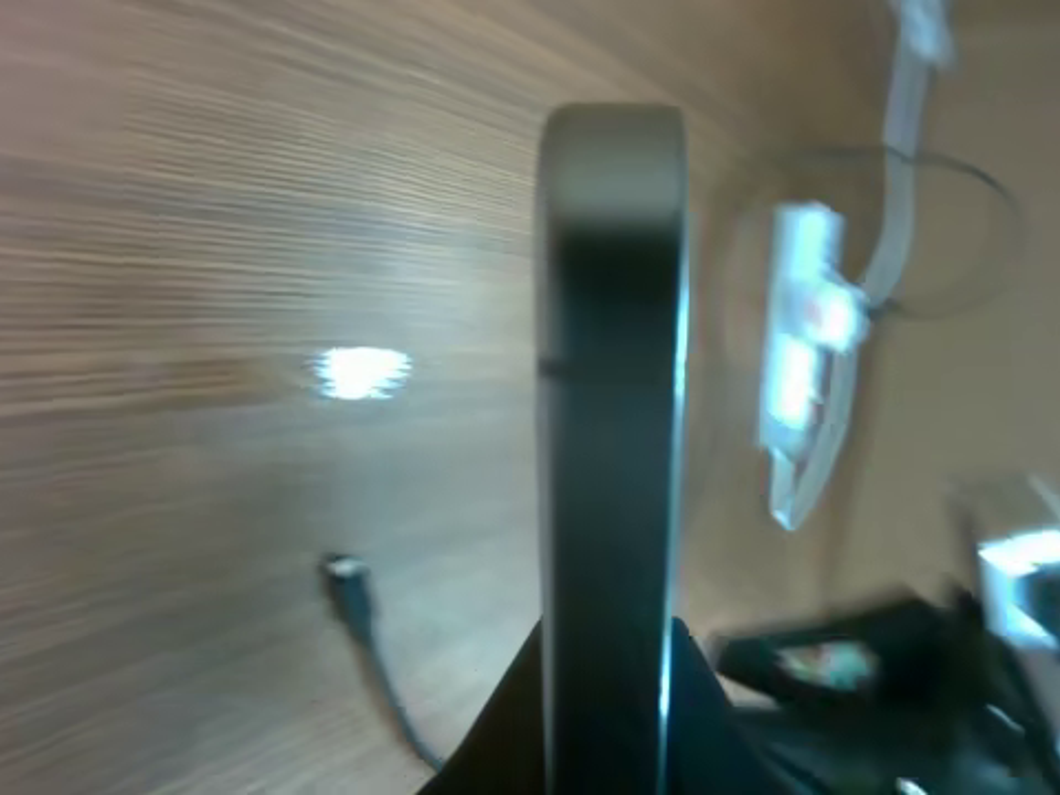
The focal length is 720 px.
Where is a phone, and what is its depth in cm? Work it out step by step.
Pixel: (617, 330)
Endpoints: (539, 449), (679, 449)
Apparent size = 679 − 539 = 140 px
Actual size ≈ 1.0 cm
Distance = focal length × actual size / apparent size = 720 × 1.0 / 140 = 5.1 cm
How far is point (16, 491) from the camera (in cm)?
17.6
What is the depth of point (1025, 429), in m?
0.805
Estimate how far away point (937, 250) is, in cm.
85.1
